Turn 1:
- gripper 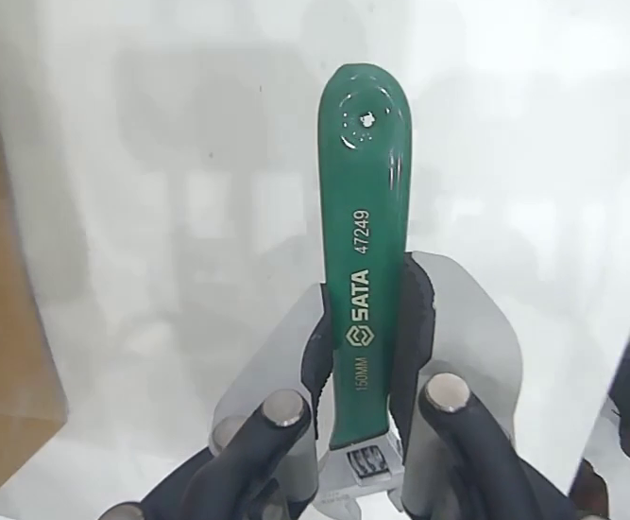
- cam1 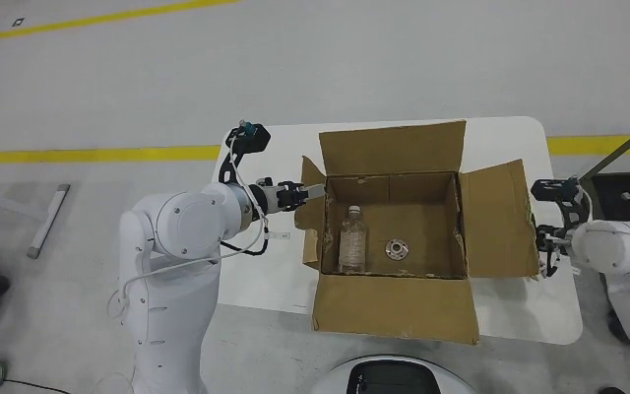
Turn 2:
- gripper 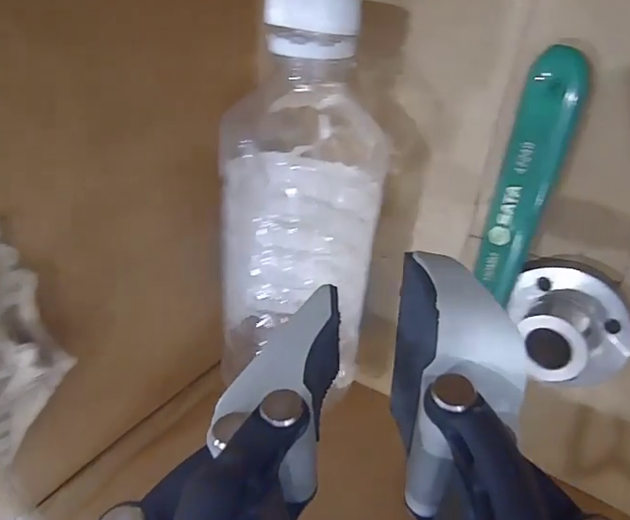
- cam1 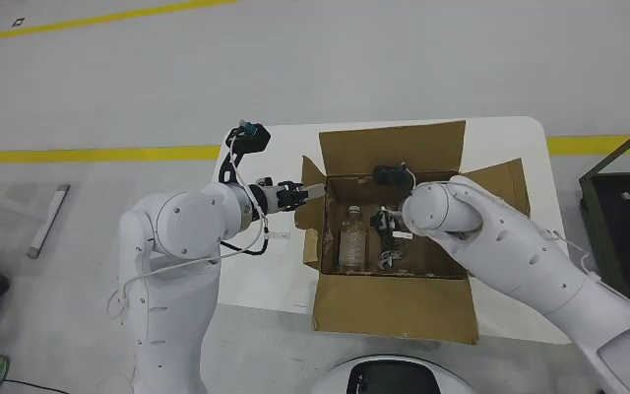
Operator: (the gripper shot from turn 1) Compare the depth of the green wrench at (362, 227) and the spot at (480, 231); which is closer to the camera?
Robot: the green wrench at (362, 227)
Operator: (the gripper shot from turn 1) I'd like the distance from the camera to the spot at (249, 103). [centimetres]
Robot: 16.7 centimetres
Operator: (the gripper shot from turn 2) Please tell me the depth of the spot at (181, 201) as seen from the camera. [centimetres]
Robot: 18.7 centimetres
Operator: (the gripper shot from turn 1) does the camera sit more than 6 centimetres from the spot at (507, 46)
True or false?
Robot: true
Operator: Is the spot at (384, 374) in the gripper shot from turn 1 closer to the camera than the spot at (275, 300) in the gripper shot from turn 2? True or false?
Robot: true
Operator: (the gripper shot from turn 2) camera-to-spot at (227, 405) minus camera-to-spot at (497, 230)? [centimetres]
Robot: -7.5 centimetres
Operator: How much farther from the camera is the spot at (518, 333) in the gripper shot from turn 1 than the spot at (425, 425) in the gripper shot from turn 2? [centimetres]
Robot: 8.7 centimetres
